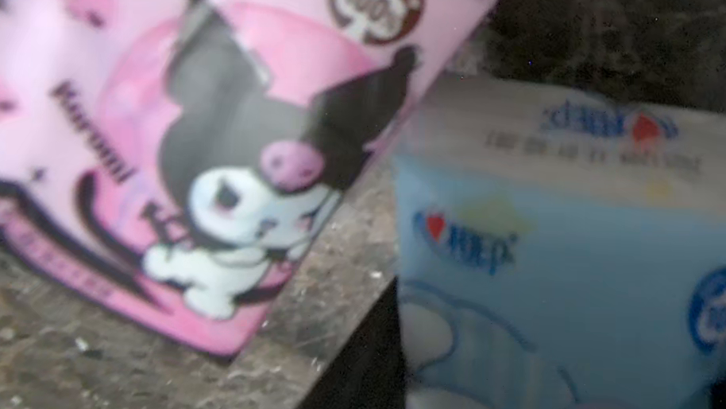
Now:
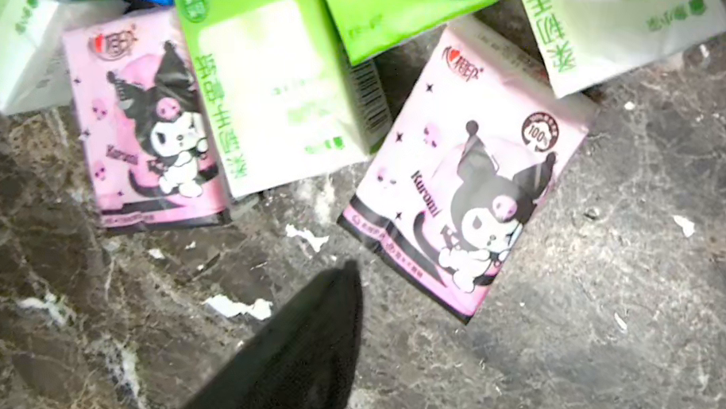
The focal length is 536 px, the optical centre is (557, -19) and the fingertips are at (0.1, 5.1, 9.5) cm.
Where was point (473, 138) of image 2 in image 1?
[199, 9]
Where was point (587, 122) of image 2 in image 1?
out of view
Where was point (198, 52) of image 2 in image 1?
out of view
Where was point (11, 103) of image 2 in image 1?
out of view
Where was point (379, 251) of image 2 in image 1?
[2, 245]
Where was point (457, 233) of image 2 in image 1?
[183, 216]
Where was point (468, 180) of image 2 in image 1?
[196, 105]
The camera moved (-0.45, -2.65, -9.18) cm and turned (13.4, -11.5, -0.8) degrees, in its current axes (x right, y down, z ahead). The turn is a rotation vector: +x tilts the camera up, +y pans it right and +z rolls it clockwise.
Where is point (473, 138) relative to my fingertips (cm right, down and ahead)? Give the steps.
Same point in image 1: (199, 9)
Lens distortion: small
Corrected for the turn = (199, 9) rotated by (-13.4, 11.5, 0.8) degrees = (327, 125)
Disparity in x = 327 − 473 = -146 px
Pixels from centre = 327 − 557 = -230 px
Depth = (focal length × move right − pixels from centre × move ahead) ÷ disparity = (536 × (-0.45) − (-230) × (-9.18)) ÷ (-146) = (-241.2 − 2111.4) ÷ (-146) = -2352.6 ÷ (-146) = 16.1 cm
Right of the camera ≈ -2.5 cm
Down from the camera ≈ 4.4 cm
Offset = (right, down, depth) − fingertips = (-2.5, 4.4, 16.1) − (0.1, 5.1, 9.5) = (-2.6, -0.7, 6.6) cm
Would the fingertips close on that exact spot? no
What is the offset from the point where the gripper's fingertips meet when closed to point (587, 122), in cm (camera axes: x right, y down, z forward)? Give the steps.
Same point in image 1: out of view, so can't triangulate
Depth by eye ≈ 16.0 cm
Right of the camera ≈ 0.9 cm
Down from the camera ≈ 3.9 cm
Offset = (right, down, depth) − fingertips = (0.9, 3.9, 16.0) − (0.1, 5.1, 9.5) = (0.8, -1.2, 6.5) cm
Would the fingertips close on that exact spot? no
